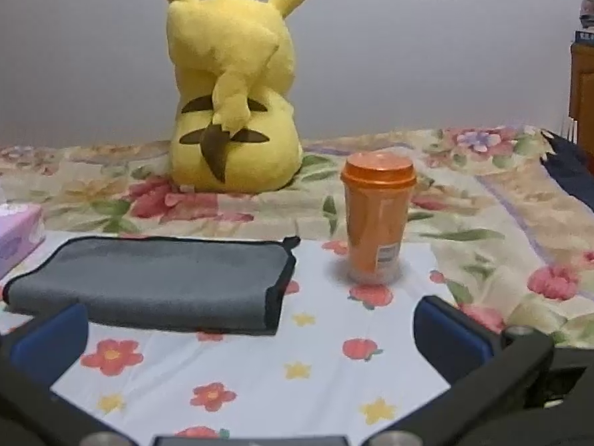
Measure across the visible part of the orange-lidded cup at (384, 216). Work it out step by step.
True size ≈ 6.5 cm
Opposite edges: (346, 220), (406, 215)
Size in the image = √((406 − 346)² + (220 − 215)²) = 60 px
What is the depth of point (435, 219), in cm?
72.6
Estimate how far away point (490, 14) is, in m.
1.660
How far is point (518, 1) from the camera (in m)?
1.623
